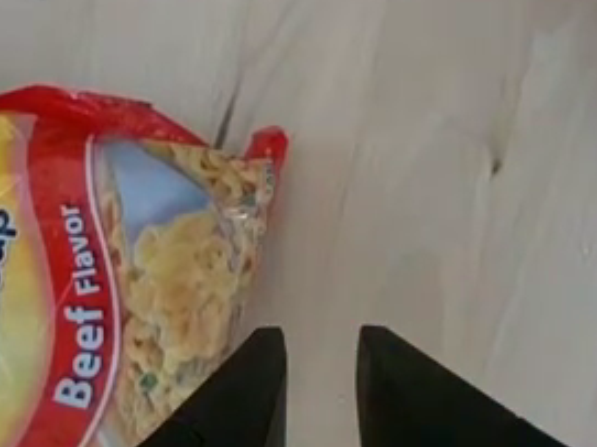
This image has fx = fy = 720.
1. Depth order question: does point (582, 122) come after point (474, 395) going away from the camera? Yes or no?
yes
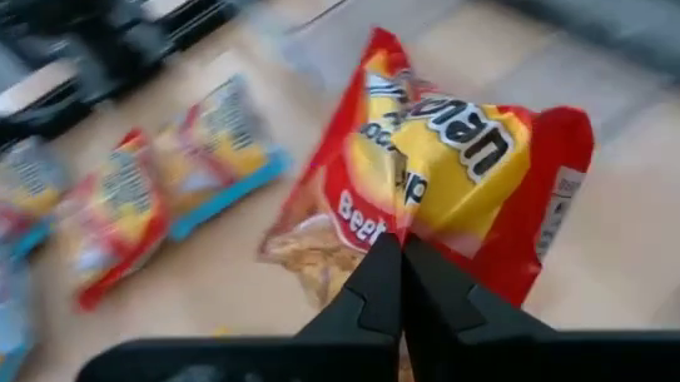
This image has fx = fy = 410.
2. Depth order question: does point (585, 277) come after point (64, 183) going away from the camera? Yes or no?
no
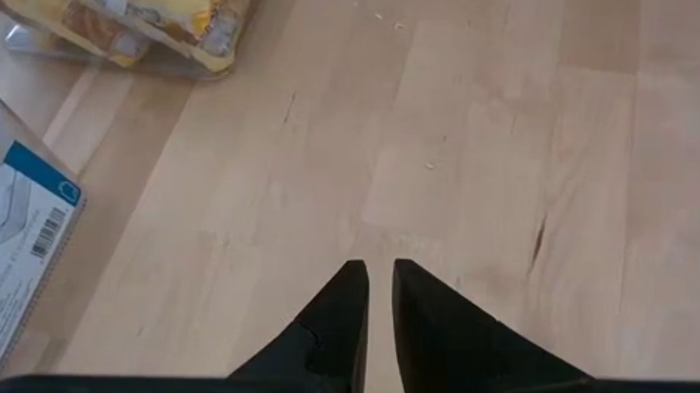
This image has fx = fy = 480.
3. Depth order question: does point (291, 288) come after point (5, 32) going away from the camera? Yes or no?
no
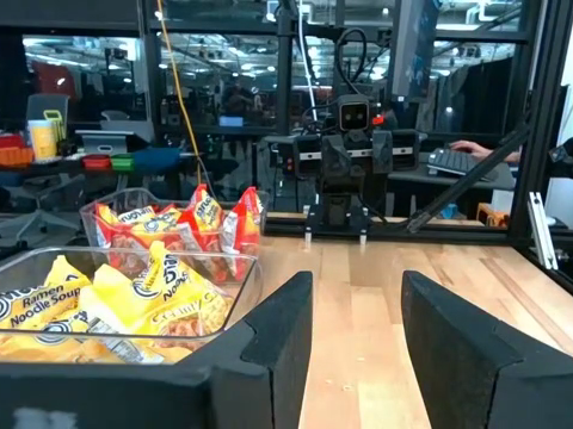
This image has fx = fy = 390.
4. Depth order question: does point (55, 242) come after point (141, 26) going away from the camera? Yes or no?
yes
